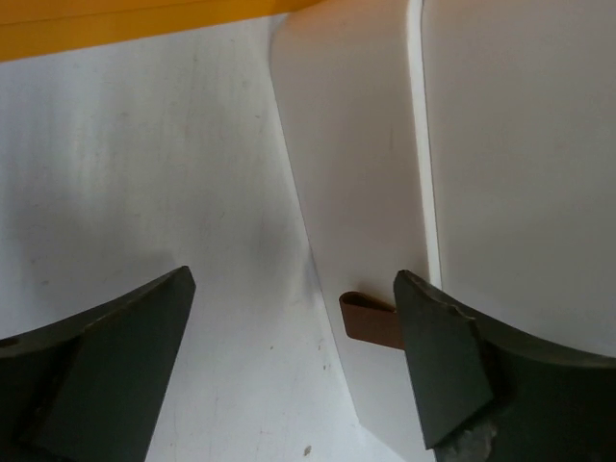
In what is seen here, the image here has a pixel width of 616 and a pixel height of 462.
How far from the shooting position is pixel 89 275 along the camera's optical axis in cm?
13.6

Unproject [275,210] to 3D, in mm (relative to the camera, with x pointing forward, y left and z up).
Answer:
(179, 15, 13)

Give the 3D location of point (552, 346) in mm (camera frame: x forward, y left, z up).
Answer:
(78, -51, -23)

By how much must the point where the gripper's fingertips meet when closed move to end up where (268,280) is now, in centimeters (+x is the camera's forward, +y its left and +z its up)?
(3.5, 1.3, -0.5)

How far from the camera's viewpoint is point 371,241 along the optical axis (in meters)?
0.16

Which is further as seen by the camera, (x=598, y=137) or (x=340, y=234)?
(x=340, y=234)

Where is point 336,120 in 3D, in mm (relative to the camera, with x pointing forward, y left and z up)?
(147, -11, 45)

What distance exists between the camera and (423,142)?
121 mm

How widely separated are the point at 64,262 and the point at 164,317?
0.139ft

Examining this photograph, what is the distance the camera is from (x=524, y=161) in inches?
3.91

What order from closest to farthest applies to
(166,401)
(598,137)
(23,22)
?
1. (598,137)
2. (23,22)
3. (166,401)

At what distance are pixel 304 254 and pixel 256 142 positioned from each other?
0.06 metres

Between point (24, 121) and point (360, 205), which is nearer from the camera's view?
point (24, 121)

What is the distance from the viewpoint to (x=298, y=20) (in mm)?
152

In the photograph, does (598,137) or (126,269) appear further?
(126,269)

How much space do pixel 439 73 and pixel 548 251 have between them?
0.06 metres

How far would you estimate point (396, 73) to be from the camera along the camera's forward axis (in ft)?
0.39

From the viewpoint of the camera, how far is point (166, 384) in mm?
126

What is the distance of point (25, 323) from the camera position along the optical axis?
0.13 m

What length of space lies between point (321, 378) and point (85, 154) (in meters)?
0.17

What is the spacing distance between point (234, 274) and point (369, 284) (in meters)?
0.06

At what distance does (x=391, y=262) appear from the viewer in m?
0.16

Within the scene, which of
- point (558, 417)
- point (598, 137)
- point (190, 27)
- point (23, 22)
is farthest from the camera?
point (190, 27)

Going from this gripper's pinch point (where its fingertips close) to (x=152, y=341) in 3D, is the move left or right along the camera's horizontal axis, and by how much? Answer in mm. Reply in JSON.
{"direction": "left", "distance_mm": 41}

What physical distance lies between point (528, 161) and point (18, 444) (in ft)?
0.41

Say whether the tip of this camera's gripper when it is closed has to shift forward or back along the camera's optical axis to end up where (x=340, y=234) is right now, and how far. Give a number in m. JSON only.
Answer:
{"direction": "forward", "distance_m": 0.027}

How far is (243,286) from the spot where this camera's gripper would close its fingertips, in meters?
0.04
